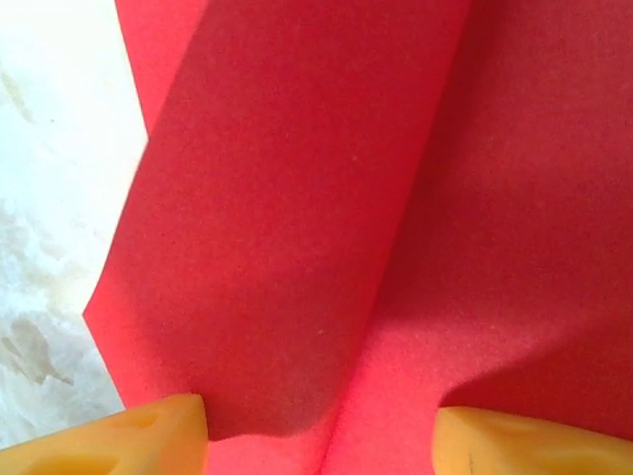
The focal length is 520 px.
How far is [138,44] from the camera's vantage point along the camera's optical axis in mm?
92

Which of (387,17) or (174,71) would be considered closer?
(387,17)

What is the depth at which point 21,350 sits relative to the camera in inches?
7.48

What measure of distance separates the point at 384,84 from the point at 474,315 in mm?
36

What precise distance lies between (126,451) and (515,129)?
0.067 meters

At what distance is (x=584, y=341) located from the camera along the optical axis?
7.0cm

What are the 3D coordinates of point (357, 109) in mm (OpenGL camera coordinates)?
(6, 19, -75)

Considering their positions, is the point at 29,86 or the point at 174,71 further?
the point at 29,86

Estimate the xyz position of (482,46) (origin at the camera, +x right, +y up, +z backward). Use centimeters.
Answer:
(2.1, 2.5, -6.5)

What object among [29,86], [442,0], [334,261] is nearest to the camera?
[442,0]

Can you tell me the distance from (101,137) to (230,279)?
0.046m

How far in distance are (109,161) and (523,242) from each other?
8.6cm

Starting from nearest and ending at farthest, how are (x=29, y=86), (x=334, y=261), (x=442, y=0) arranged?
1. (x=442, y=0)
2. (x=334, y=261)
3. (x=29, y=86)

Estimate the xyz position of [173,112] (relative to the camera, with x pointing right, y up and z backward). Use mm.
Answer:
(-25, 22, -91)

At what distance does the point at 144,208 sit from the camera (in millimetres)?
99

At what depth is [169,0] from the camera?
3.33 inches

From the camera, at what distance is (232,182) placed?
0.087 meters

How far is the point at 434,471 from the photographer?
90 millimetres

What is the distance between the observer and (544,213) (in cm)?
6.8

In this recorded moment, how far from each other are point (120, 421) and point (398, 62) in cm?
6.7

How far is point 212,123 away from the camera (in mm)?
86

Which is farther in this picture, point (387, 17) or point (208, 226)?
point (208, 226)
